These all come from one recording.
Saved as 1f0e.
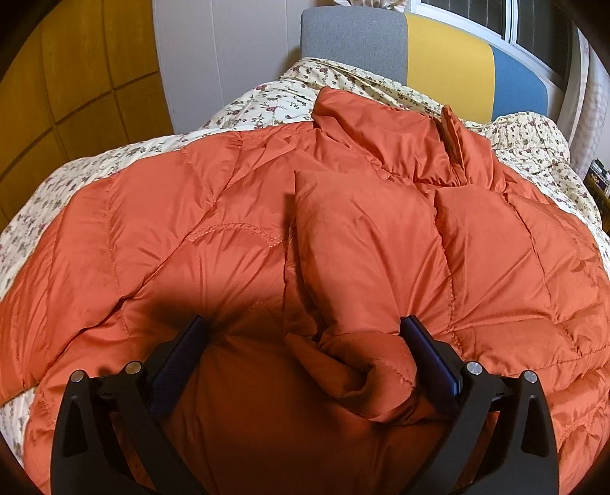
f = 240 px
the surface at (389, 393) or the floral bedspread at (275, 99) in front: The surface at (389, 393).
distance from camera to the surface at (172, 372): 7 cm.
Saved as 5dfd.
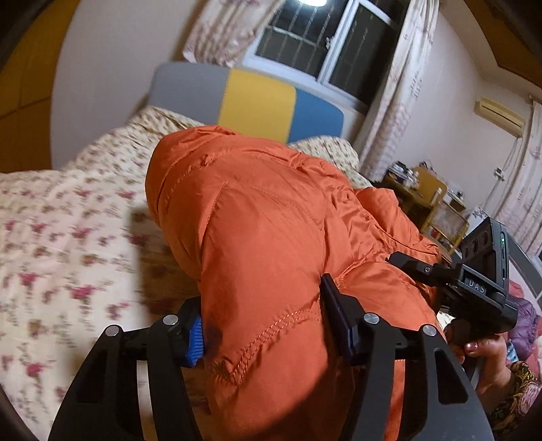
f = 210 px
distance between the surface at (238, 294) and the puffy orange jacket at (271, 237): 3 cm.
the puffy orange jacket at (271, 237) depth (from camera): 10 cm.
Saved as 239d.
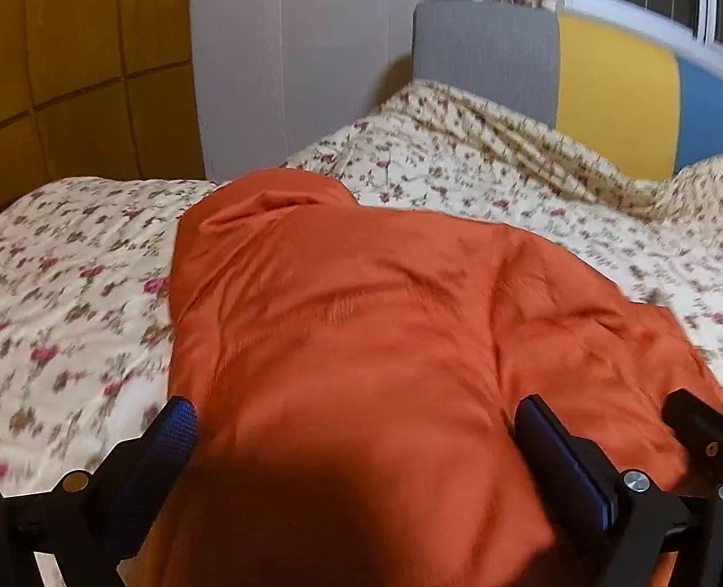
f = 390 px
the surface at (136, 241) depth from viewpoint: 37 cm.
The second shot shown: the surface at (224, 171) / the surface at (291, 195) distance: 5 cm.
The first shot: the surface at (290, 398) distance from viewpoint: 8 cm.
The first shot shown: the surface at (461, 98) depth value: 57 cm.
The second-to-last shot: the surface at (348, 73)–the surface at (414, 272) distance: 171 cm.
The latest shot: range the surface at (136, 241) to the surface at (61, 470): 27 cm.
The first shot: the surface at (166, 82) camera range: 101 cm.
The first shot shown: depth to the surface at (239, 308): 11 cm.
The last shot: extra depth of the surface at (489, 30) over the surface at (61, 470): 62 cm.
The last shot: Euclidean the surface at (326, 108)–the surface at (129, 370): 132 cm.
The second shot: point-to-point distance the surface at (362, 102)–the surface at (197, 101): 131 cm.
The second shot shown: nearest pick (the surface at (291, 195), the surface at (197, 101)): The surface at (291, 195).
